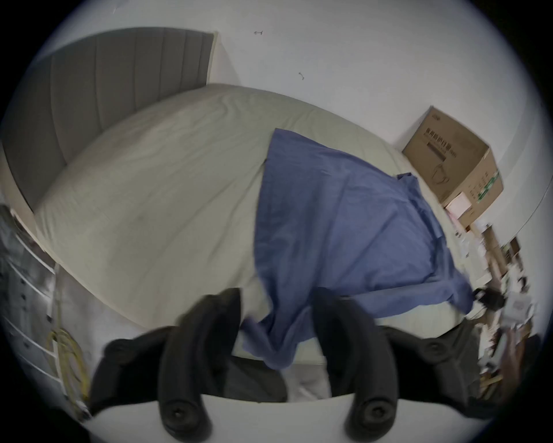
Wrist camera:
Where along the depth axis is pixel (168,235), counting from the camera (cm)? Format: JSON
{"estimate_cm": 17.0}
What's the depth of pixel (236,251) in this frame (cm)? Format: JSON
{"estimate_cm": 18.5}
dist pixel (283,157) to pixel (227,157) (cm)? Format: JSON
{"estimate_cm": 11.8}
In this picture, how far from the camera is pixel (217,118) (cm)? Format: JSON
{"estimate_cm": 38.8}
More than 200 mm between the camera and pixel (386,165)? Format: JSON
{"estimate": true}
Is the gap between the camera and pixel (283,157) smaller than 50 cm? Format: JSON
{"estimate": true}
